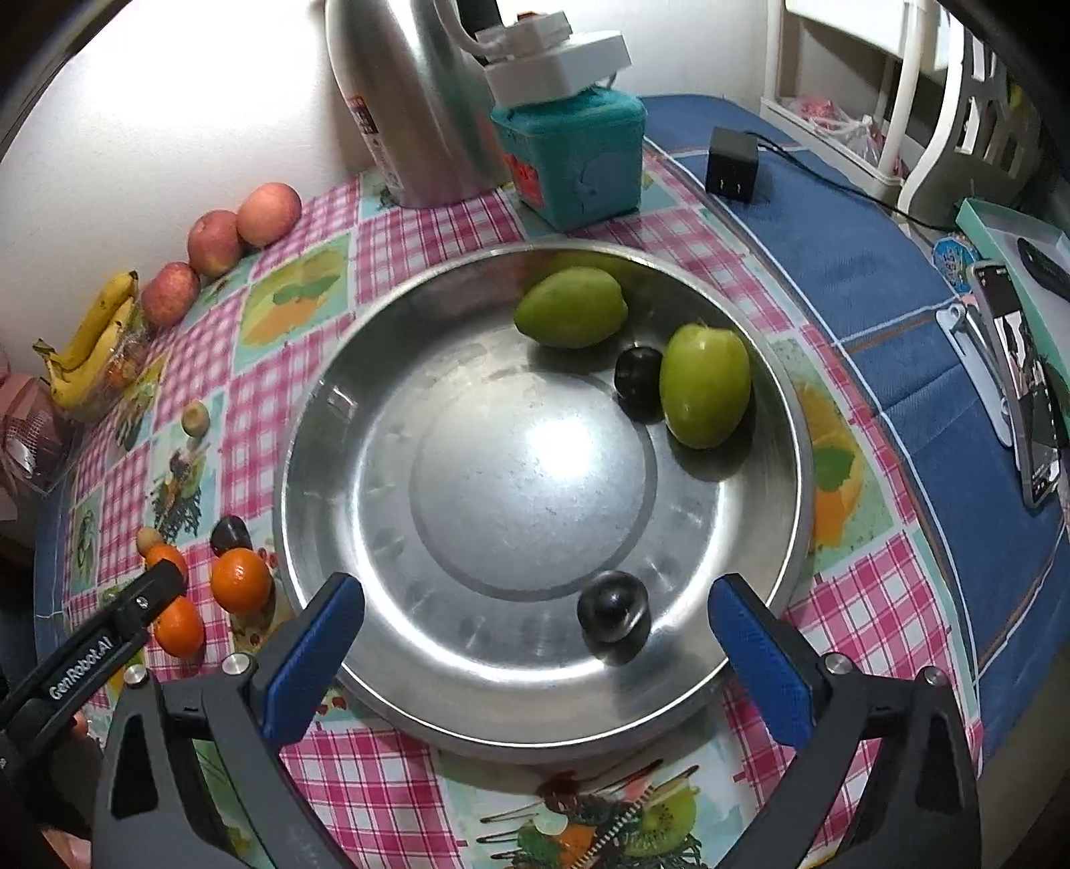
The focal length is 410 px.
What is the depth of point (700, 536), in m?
0.159
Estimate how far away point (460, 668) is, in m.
0.153
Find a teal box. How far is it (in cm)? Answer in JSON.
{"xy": [574, 155], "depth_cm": 18.5}
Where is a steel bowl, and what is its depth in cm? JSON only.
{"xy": [462, 466], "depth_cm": 19.1}
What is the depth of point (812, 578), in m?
0.143
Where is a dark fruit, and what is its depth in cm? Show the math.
Pixel: (636, 372)
Endpoints: (635, 405), (639, 346)
Size in pixels = √((639 − 635)² + (405 − 346)²) = 59 px
True size ≈ 2.6 cm
Depth = focal length × true size ÷ size in pixels = 410 × 2.6 ÷ 59 = 18.1 cm
